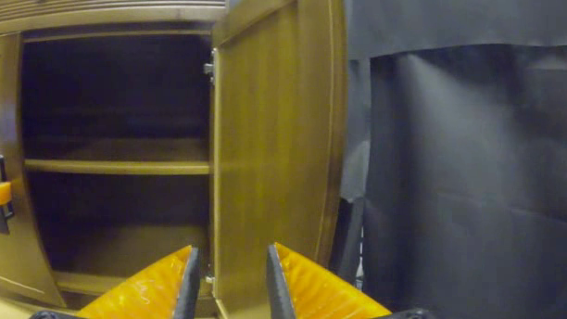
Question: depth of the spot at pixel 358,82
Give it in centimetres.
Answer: 111.4

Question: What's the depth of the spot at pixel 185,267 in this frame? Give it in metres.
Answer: 0.121

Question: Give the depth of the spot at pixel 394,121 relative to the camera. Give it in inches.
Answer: 38.2

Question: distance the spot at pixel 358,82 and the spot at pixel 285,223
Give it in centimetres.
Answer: 101.1

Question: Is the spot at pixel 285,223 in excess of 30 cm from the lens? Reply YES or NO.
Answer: NO

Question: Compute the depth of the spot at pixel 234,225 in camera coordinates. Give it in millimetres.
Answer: 384

